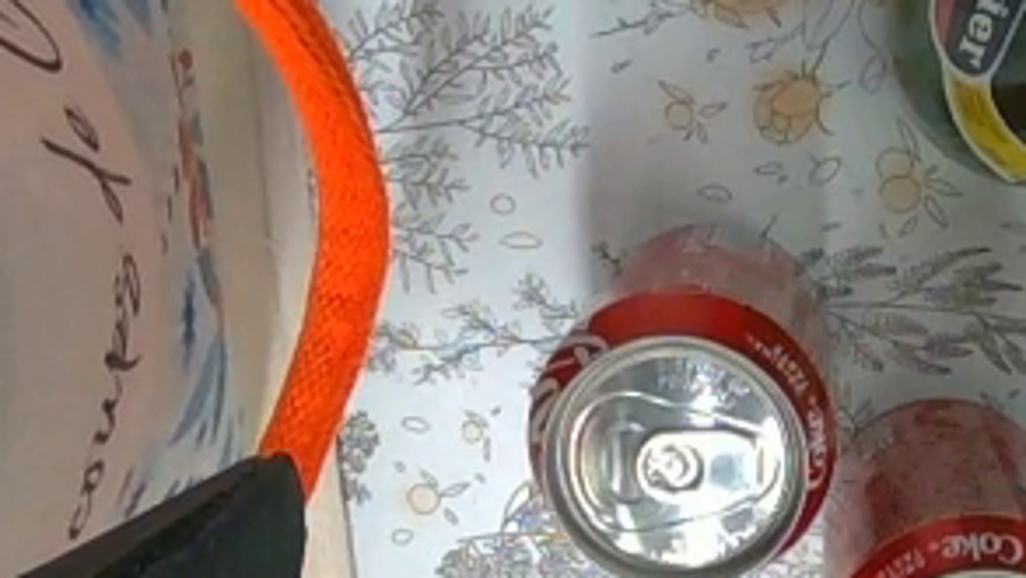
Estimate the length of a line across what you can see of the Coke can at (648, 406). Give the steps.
True span ≈ 6.2 cm
Edges: (530, 406), (831, 406)
Span in pixels = 831 - 530 = 301 px
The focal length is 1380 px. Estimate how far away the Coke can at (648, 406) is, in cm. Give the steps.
Depth = focal length · true span / span in pixels = 1380 · 6.2 / 301 = 28.4 cm
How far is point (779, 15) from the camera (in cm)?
37.0
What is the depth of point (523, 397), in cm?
39.6
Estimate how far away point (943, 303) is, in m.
0.382
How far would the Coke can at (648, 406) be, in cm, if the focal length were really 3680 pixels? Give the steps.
Depth = focal length · true span / span in pixels = 3680 · 6.2 / 301 = 75.8 cm
